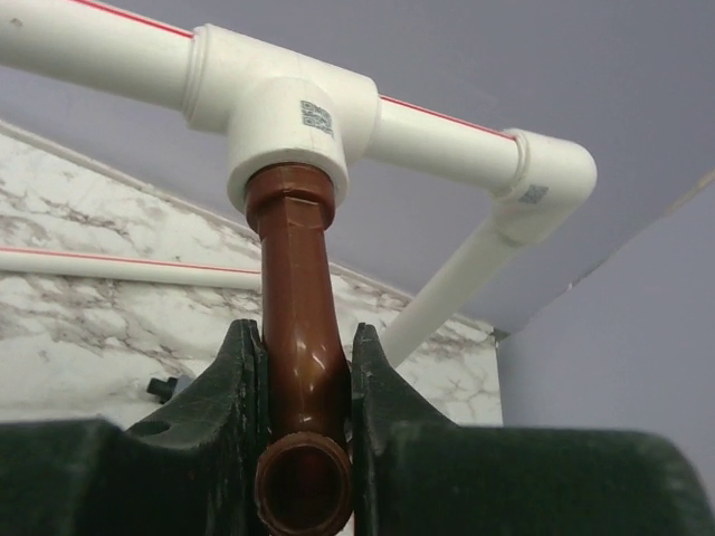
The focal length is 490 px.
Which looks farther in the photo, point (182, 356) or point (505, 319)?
point (505, 319)

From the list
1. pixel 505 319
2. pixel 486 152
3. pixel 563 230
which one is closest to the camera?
pixel 486 152

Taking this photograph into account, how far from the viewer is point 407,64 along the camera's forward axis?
18.49 inches

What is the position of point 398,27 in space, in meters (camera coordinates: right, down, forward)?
(0.037, -0.221, 0.446)

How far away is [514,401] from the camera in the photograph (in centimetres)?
69.1

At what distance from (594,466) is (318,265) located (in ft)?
0.330

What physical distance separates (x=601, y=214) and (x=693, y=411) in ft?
0.761

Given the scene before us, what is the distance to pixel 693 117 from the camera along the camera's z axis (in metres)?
0.488

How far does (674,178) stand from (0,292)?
2.310 feet

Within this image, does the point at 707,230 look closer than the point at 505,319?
Yes

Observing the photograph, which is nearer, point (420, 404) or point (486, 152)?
point (420, 404)

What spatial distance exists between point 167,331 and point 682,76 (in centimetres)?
56.0

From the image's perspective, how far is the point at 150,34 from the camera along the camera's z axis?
13.6 centimetres

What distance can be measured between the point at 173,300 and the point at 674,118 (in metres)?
0.550

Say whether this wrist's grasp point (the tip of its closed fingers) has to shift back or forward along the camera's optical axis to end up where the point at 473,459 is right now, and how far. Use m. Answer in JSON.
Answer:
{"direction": "back", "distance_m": 0.116}

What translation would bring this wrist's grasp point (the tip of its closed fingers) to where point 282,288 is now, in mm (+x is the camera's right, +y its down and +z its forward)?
(-7, -14, -25)

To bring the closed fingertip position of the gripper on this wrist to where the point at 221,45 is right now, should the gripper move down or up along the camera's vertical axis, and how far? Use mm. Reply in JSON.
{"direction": "up", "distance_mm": 87}

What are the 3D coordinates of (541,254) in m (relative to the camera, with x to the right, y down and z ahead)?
(0.236, -0.018, 0.637)

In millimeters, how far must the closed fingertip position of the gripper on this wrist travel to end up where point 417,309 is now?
169

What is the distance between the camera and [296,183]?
0.445ft

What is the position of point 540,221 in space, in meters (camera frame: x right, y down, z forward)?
(0.085, -0.022, 0.231)

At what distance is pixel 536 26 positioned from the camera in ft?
1.432

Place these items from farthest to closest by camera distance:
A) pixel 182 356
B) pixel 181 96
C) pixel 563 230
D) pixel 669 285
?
1. pixel 563 230
2. pixel 669 285
3. pixel 182 356
4. pixel 181 96

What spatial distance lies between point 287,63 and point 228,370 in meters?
0.101

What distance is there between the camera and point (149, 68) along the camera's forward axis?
137 millimetres

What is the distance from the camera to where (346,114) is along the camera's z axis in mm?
160

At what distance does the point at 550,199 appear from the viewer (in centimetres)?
21.7
